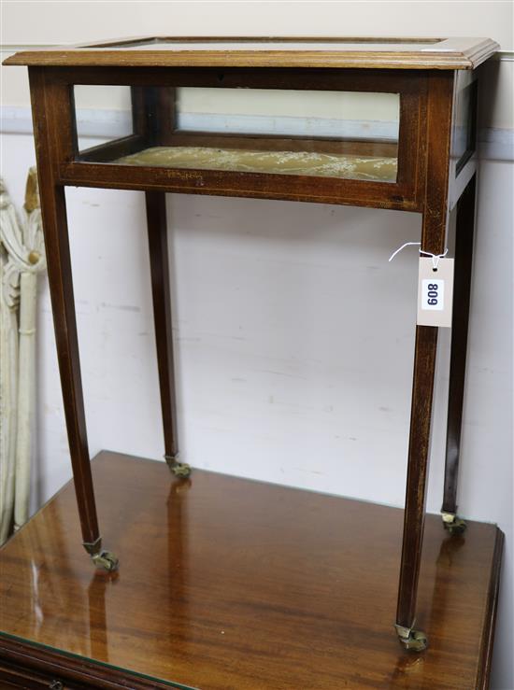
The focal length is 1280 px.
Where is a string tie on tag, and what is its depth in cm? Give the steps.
Position in the image: (422, 252)
Opposite edges: (396, 249), (444, 257)
Apparent size = √((444 − 396)² + (257 − 249)²) = 49 px
Physical size ≈ 6.0 cm
Depth = focal length × physical size ÷ apparent size = 1280 × 6.0 ÷ 49 = 156.7 cm
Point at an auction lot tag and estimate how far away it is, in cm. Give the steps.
Position in the image: (435, 292)
Opposite edges: (435, 325), (439, 259)
Apparent size = √((439 − 435)² + (325 − 259)²) = 66 px
Physical size ≈ 8.3 cm
Depth = focal length × physical size ÷ apparent size = 1280 × 8.3 ÷ 66 = 161.0 cm
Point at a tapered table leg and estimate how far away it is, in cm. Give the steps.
Position in the image: (63, 301)
Opposite edges: (36, 69), (100, 566)
Apparent size = √((100 − 36)² + (566 − 69)²) = 501 px
Physical size ≈ 71.6 cm
Depth = focal length × physical size ÷ apparent size = 1280 × 71.6 ÷ 501 = 182.9 cm
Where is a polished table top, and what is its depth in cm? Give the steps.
Position in the image: (266, 54)
Opposite edges: (5, 62), (498, 47)
Apparent size = √((498 − 5)² + (62 − 47)²) = 493 px
Physical size ≈ 62.5 cm
Depth = focal length × physical size ÷ apparent size = 1280 × 62.5 ÷ 493 = 162.3 cm
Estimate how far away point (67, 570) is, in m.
2.031
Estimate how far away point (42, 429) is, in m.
2.438
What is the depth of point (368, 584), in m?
1.969
